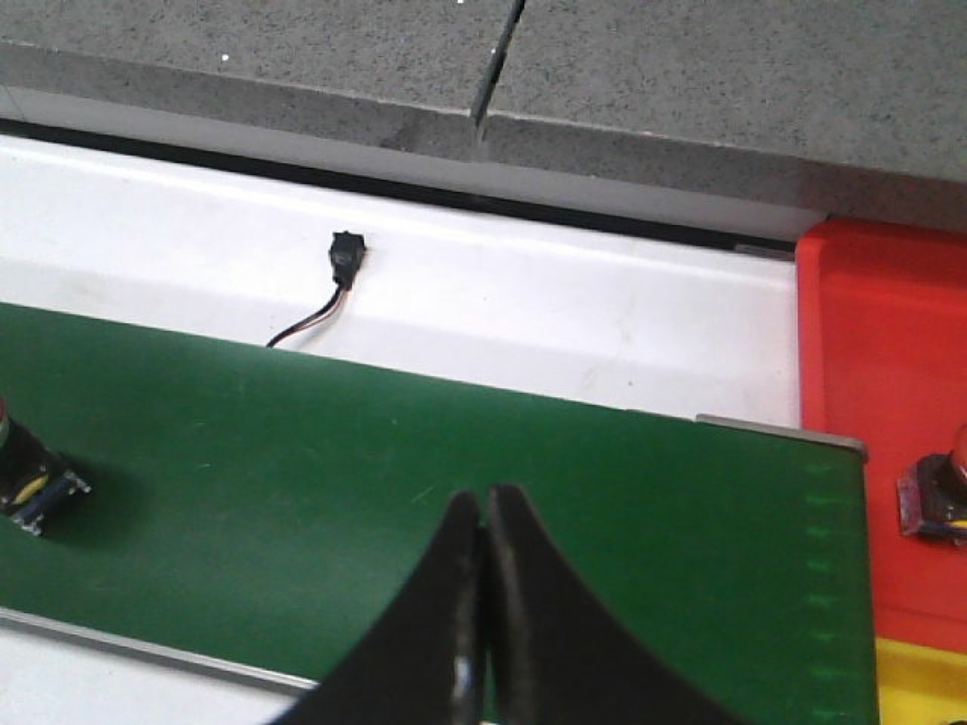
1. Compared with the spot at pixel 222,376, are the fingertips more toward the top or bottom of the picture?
bottom
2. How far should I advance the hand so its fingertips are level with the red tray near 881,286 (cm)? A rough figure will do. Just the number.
37
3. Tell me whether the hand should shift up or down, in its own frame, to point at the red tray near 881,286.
down
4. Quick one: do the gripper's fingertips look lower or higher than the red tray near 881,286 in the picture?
lower
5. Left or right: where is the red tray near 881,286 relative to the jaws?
right
